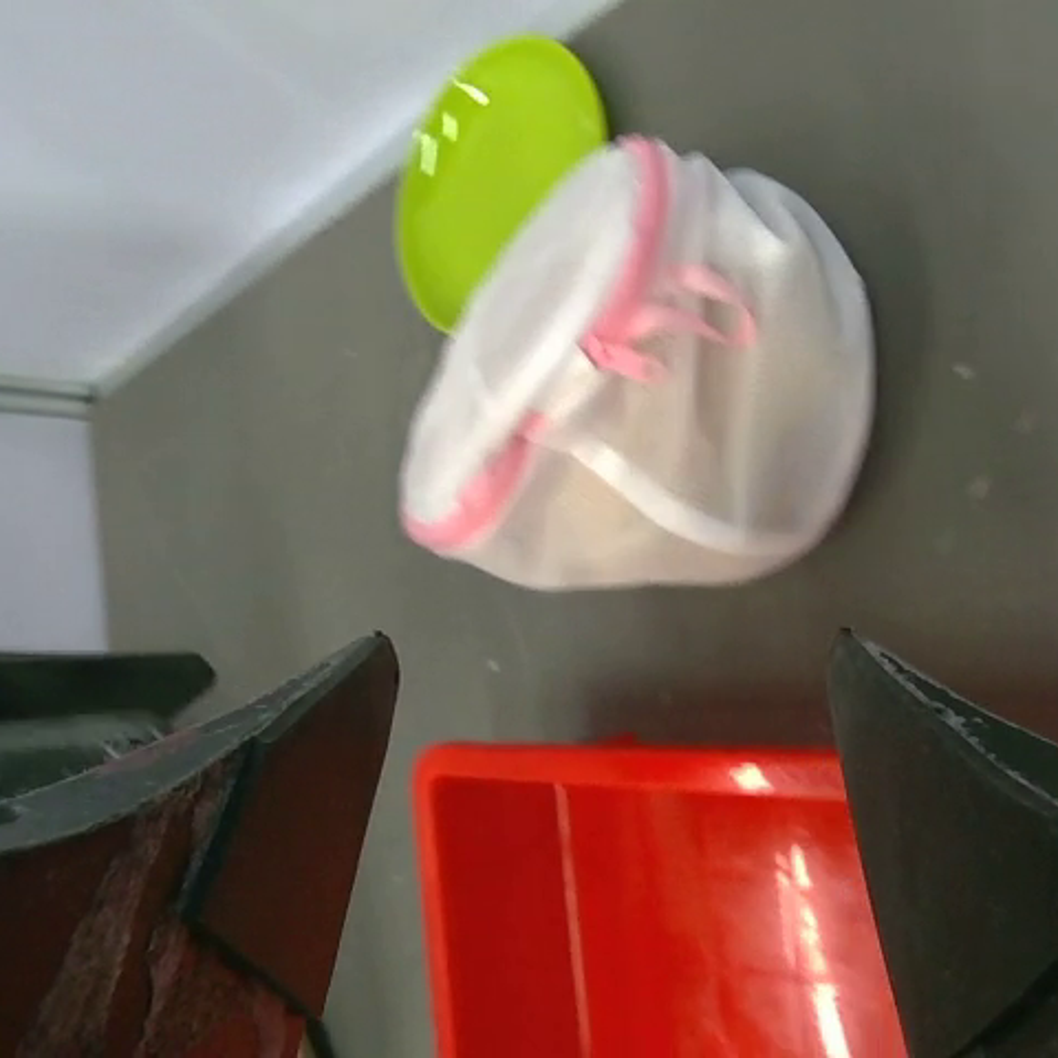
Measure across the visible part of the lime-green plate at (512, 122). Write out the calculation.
Actual span ≈ 14.4 cm
Edges: (401, 263), (571, 55)
Apparent span = √((571 − 401)² + (263 − 55)²) = 269 px
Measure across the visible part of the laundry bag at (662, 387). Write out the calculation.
Actual span ≈ 14.9 cm
Edges: (465, 311), (857, 463)
Apparent span = √((857 − 465)² + (463 − 311)²) = 420 px
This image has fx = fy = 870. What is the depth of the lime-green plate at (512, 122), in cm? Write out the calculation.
Distance from the camera = focal length × actual span / apparent span = 870 × 14.4 / 269 = 46.6 cm
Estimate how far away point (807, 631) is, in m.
0.35
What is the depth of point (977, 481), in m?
0.31
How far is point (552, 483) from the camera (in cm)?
28.6
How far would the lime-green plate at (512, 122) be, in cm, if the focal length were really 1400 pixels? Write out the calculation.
Distance from the camera = focal length × actual span / apparent span = 1400 × 14.4 / 269 = 74.9 cm
